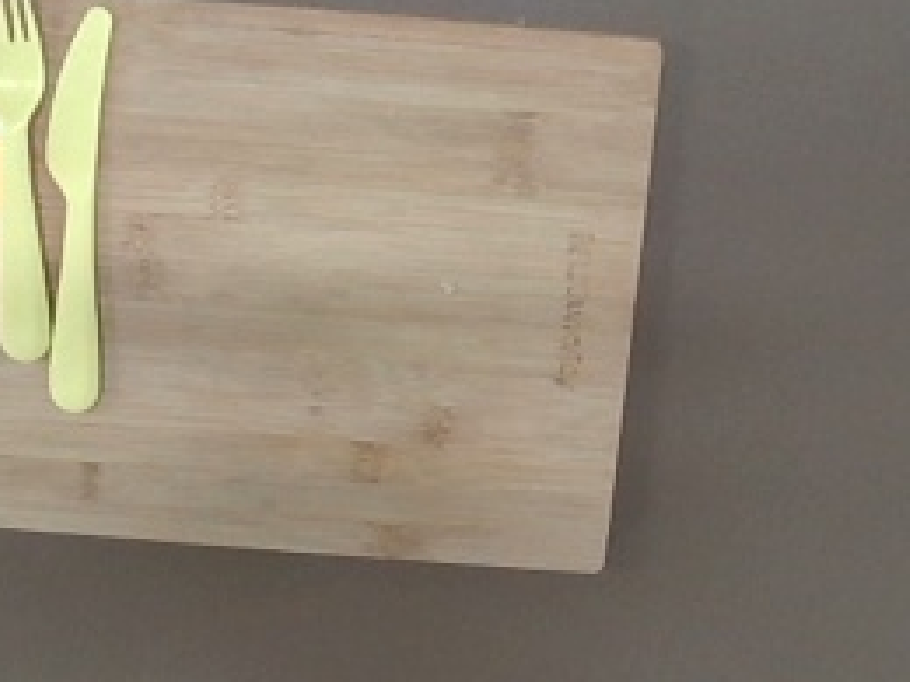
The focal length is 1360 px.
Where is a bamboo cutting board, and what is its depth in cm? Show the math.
Position in the image: (309, 278)
Opposite edges: (217, 543), (261, 10)
Size in the image = √((261 − 217)² + (543 − 10)²) = 535 px
Physical size ≈ 23.5 cm
Depth = focal length × physical size ÷ size in the image = 1360 × 23.5 ÷ 535 = 59.7 cm
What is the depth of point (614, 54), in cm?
56.6
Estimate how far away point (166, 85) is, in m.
0.57
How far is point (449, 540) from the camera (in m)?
0.60
